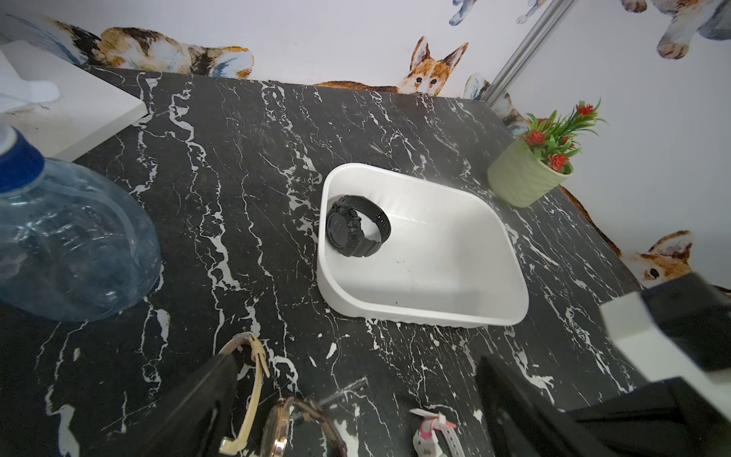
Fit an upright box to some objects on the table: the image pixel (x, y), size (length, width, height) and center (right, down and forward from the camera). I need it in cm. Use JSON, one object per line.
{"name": "white plastic tray", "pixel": [448, 258], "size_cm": [24.3, 16.2, 6.5], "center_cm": [6.1, 2.8, 30.6]}

